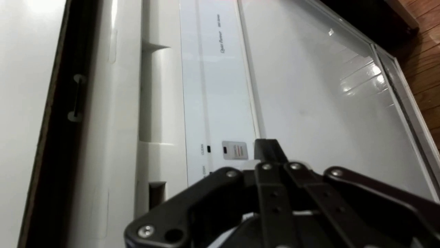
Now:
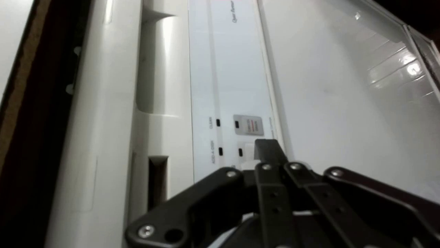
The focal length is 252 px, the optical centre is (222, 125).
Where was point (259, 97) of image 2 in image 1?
[244, 122]
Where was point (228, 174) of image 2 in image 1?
on the gripper
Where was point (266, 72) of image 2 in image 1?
[250, 99]
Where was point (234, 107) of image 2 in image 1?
[222, 134]
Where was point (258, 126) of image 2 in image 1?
[243, 151]
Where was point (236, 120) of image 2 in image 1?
[224, 146]
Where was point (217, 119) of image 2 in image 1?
[208, 145]
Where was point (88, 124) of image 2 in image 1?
[99, 159]
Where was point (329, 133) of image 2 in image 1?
[303, 151]
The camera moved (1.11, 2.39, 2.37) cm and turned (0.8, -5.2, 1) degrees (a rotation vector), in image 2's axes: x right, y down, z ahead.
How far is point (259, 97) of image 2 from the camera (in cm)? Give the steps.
Match in image 1: (244, 122)
Lens distortion: small
With the camera's turn undone = (244, 122) rotated by (-0.8, 5.2, -1) degrees = (267, 125)
Disparity in y = 125 - 97 = 28 px
Pixels from centre = 125 - 125 = 0 px
Depth = (focal length · move down - pixels from centre · move ahead) / disparity = (252 · 2.39 - 0 · 2.37) / 28 = (602.28 - 0) / 28 = 602.28 / 28 = 21.5 cm
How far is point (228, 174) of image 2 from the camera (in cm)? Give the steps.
Match in image 1: it moves with the camera, so can't triangulate
Depth ≈ 11.8 cm
